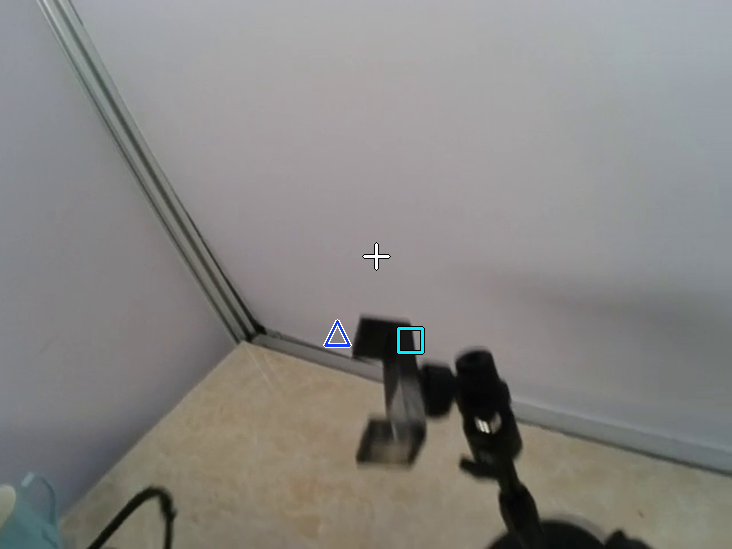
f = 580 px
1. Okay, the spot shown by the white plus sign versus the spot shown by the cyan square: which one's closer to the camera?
spot shown by the cyan square
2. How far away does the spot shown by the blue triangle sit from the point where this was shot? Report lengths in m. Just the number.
0.756
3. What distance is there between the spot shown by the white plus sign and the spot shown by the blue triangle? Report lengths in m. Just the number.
0.195
